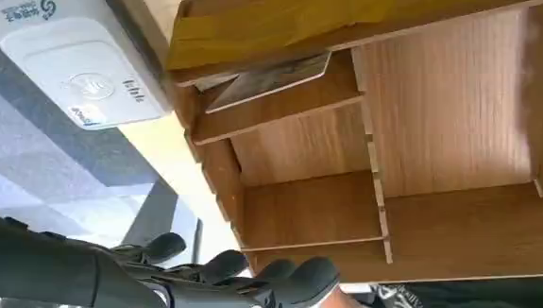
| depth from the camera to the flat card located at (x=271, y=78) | 8 in |
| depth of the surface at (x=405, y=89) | 10 in |
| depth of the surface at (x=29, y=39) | 10 in |
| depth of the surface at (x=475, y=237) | 11 in |
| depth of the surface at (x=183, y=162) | 17 in |
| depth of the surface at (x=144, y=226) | 57 in |
